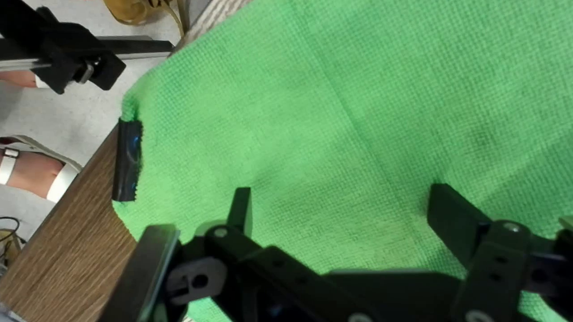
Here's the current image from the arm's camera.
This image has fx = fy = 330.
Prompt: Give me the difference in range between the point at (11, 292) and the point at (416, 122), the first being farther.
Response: 90 millimetres

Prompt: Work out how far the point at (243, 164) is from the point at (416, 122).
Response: 88 millimetres

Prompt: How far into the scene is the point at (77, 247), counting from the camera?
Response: 215 millimetres

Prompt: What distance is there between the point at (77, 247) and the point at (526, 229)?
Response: 245 millimetres

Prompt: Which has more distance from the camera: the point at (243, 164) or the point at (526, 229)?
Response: the point at (243, 164)

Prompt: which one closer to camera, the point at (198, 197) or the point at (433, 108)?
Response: the point at (433, 108)

